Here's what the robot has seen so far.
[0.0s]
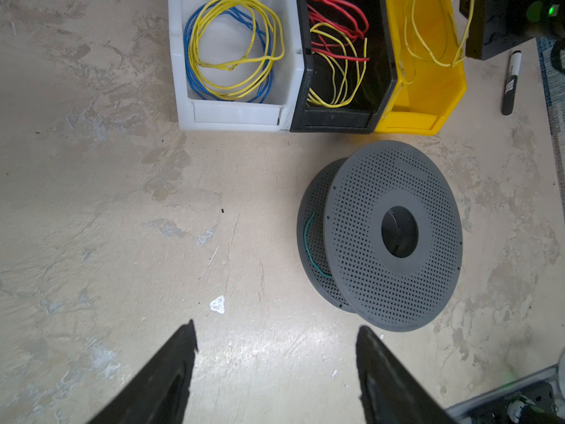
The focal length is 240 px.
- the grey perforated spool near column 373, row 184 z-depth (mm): 263
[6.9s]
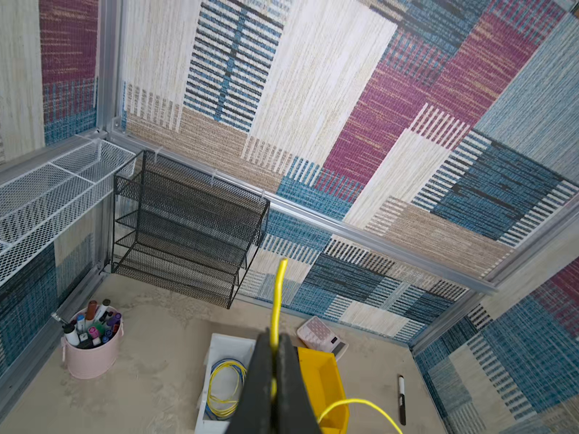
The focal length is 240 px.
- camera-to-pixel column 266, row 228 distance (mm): 690
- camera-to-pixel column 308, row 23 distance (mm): 461
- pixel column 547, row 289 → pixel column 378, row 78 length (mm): 738
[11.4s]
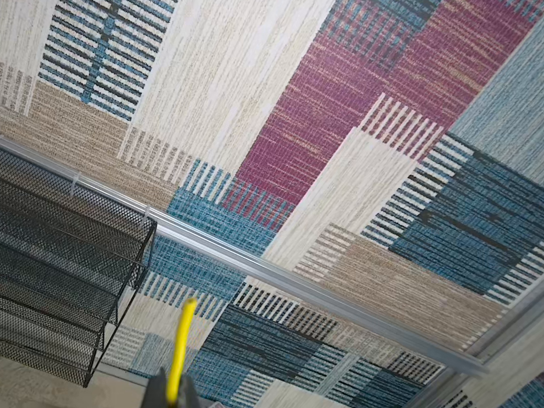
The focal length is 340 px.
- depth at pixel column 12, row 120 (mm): 462
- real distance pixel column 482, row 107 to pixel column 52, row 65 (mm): 683
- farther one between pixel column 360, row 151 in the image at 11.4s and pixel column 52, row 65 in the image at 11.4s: pixel column 360, row 151 in the image at 11.4s
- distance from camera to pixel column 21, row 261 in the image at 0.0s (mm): 203
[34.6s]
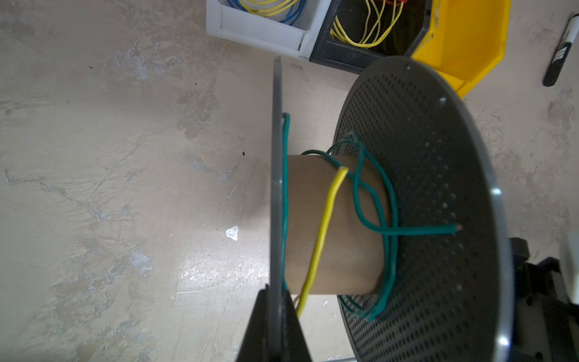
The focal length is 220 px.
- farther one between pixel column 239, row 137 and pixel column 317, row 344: pixel column 317, row 344
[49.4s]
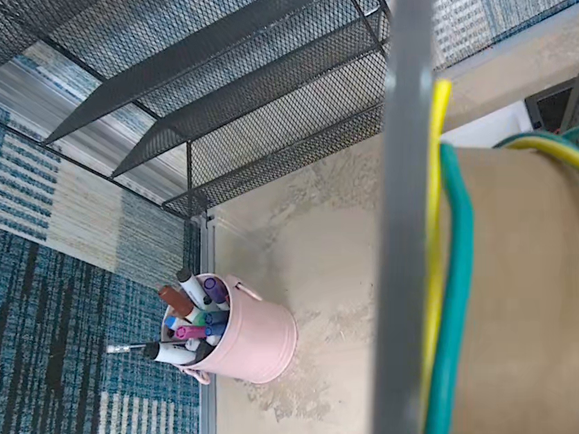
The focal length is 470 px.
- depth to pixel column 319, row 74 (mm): 602
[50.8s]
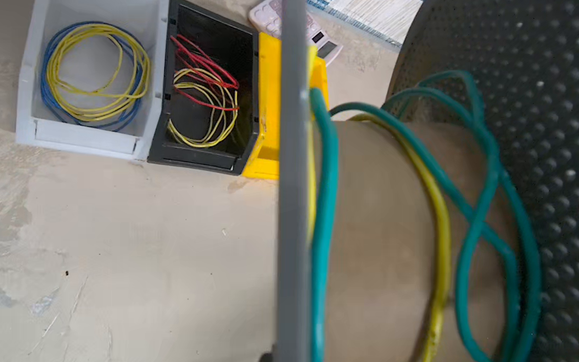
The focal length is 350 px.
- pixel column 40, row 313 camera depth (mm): 351
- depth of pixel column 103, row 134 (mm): 373
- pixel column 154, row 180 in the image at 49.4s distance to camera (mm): 745
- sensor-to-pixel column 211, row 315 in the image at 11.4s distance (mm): 742
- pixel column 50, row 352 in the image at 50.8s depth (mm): 351
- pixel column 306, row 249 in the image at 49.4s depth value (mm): 618
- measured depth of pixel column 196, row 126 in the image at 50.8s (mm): 479
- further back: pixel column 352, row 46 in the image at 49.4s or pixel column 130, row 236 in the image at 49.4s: pixel column 130, row 236 in the image at 49.4s
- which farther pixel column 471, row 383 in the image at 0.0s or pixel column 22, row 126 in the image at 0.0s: pixel column 471, row 383 in the image at 0.0s
